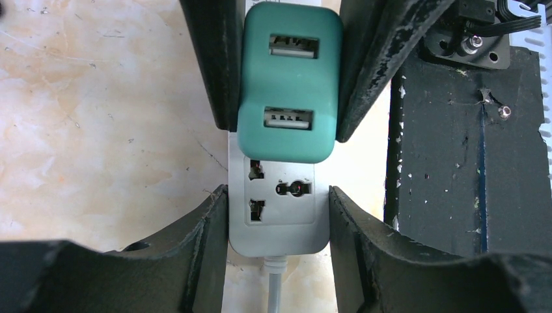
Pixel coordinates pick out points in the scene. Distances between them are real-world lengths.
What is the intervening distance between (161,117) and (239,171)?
6.7 cm

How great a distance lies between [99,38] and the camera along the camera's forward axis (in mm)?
165

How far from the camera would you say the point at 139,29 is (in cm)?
17.1

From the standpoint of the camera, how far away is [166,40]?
0.172m

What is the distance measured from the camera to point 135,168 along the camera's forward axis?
15.5cm

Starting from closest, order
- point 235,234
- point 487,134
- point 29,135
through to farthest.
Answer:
point 235,234
point 29,135
point 487,134

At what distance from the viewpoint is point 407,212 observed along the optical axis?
0.583ft

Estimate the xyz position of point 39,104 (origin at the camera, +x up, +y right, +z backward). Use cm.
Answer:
(2.8, -13.2, -15.2)

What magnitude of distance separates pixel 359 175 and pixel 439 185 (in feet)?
0.181

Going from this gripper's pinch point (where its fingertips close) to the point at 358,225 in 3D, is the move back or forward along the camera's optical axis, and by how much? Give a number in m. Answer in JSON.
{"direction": "back", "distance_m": 0.056}

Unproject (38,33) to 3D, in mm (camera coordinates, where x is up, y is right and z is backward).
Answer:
(70, -139, -159)

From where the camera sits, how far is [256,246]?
129mm

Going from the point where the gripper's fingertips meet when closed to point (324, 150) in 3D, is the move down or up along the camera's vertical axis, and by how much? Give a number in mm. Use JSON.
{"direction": "up", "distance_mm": 21}

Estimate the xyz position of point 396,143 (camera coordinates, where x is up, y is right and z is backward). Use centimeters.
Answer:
(0.8, 7.7, -18.7)

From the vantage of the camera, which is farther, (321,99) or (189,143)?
(189,143)

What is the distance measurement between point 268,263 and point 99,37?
0.532 feet

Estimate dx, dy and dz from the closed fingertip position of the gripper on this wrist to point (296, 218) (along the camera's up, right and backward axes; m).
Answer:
(-0.009, 0.007, 0.017)

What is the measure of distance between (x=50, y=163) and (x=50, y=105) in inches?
1.27

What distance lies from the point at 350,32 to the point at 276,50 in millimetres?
18

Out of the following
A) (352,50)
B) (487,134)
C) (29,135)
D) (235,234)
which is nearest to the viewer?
(352,50)

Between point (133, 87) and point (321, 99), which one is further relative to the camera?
point (133, 87)

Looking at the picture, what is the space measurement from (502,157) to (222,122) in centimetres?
20.7

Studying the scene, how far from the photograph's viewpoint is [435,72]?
201mm

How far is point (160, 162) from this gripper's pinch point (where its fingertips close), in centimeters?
7.0

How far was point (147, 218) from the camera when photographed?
152 mm

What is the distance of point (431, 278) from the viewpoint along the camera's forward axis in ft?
0.158

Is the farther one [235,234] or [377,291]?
[235,234]
